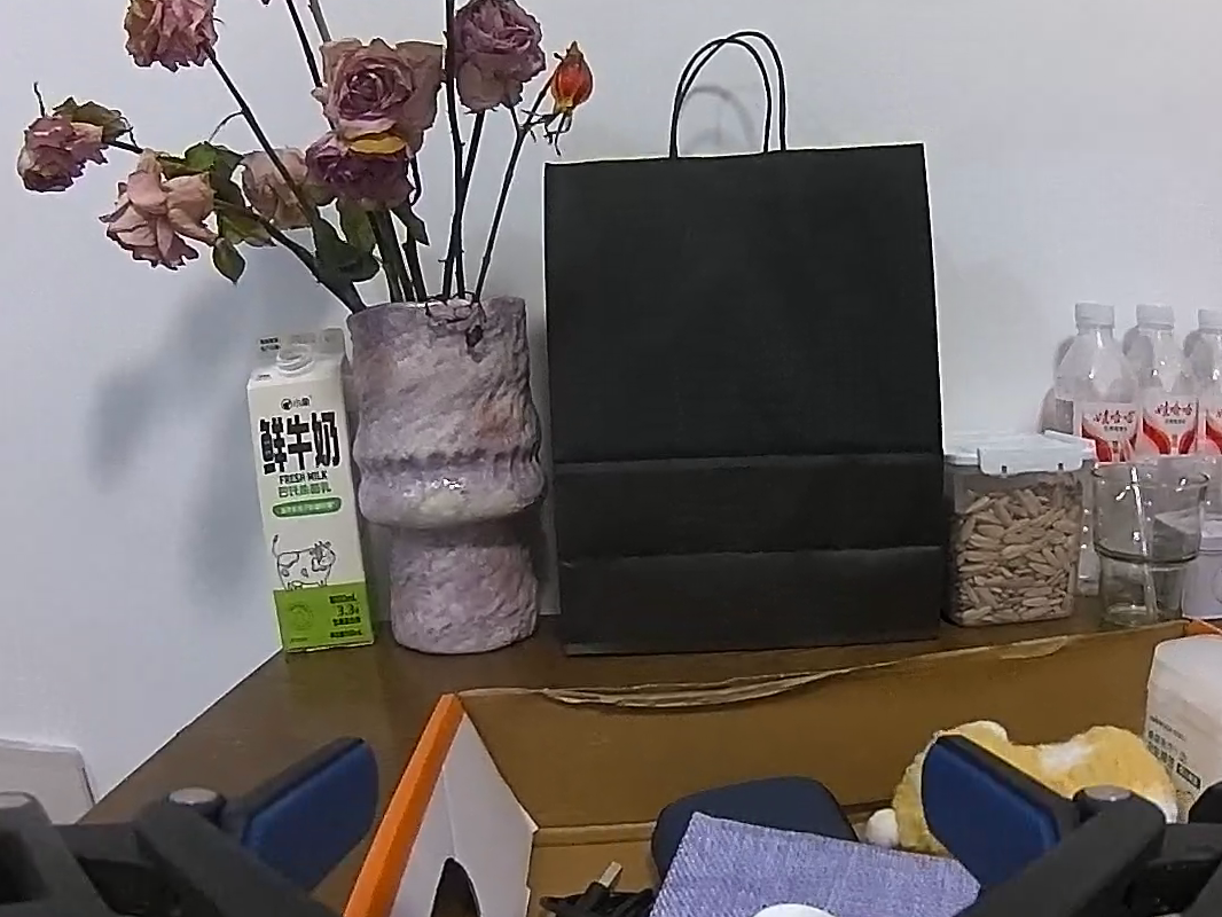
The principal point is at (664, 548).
With axes x right, y down, z forward, give the vector in cm that goes from the camera to the yellow plush toy.
Answer:
(15.7, 7.7, 25.8)
